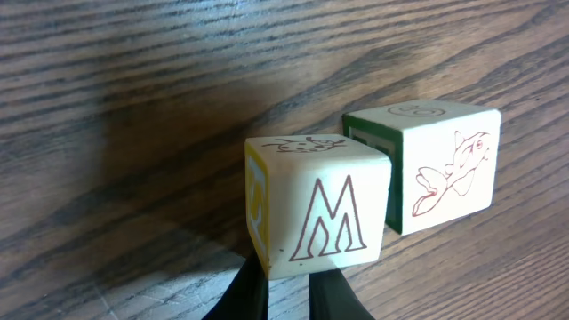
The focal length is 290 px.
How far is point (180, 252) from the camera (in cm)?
9.1
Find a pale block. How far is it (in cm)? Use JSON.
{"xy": [318, 178], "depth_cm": 6.4}
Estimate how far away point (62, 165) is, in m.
0.074
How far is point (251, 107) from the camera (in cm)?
8.5
